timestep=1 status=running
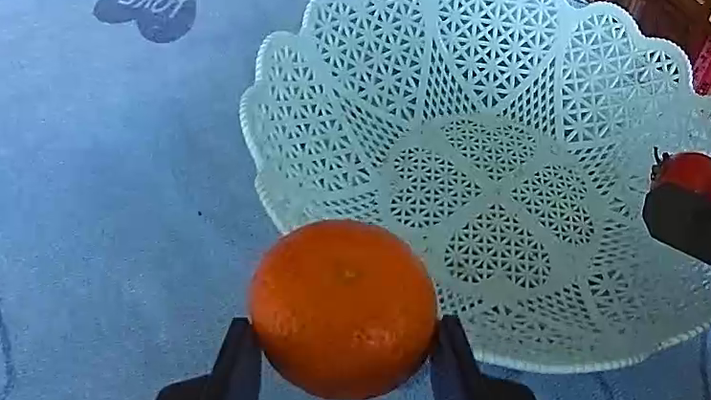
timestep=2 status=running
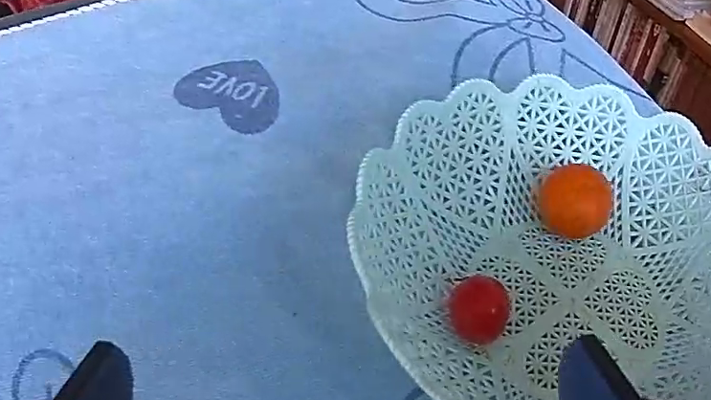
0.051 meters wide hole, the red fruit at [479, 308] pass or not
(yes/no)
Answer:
yes
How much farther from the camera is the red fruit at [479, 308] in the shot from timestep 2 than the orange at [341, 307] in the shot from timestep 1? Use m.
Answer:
0.130 meters
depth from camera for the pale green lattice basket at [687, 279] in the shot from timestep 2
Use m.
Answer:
approx. 0.265 meters
